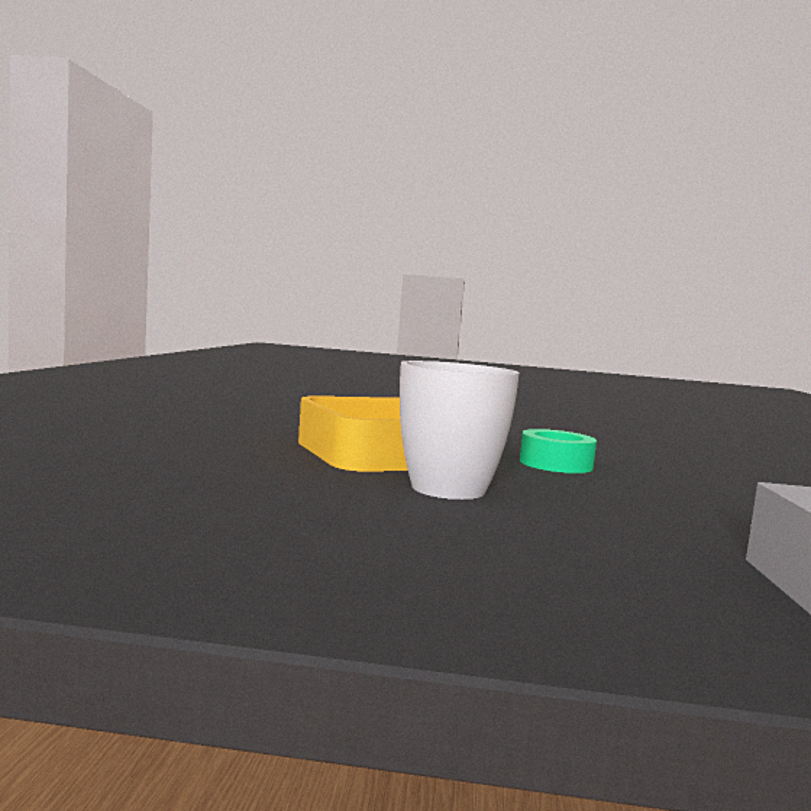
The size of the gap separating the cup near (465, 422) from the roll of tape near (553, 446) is 6.7 cm.
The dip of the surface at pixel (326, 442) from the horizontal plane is 90°.
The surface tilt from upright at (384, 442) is 0°.
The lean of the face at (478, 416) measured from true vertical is 6°.
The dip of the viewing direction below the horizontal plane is 8°.
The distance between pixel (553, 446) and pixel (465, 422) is 11.9 cm.
